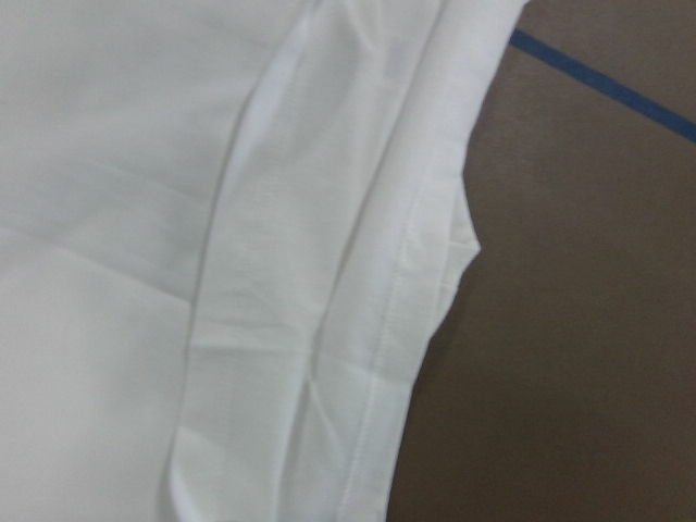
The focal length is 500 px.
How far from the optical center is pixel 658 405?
0.807 feet

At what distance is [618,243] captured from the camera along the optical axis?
255 millimetres

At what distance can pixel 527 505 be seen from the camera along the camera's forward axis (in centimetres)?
23.0

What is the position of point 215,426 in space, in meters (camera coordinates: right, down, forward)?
(-0.056, 0.070, 0.211)

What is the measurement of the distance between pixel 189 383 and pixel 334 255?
8.2 cm

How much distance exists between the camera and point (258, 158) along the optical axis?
0.226 m

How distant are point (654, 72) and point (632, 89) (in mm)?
18

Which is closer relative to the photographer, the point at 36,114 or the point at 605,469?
the point at 36,114

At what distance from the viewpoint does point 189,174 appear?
0.723ft

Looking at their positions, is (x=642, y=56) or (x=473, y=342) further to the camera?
(x=642, y=56)

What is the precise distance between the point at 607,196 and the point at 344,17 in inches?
6.26

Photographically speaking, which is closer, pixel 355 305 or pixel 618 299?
pixel 355 305

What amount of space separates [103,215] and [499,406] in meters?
0.196

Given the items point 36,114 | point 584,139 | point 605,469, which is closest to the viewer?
point 36,114

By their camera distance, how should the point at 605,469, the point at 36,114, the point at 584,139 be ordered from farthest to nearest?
the point at 584,139 > the point at 605,469 > the point at 36,114

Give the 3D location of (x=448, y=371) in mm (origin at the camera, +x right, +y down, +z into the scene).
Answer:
(46, 52, 233)

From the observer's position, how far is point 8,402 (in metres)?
0.200

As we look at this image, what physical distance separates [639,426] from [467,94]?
18.3 centimetres

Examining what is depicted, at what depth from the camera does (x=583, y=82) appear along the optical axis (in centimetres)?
26.4

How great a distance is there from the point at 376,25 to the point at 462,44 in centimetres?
4.4

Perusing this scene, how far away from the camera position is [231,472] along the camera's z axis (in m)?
0.210

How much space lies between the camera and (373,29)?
0.242 m

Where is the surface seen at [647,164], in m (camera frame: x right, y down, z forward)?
(0.156, -0.050, 0.263)
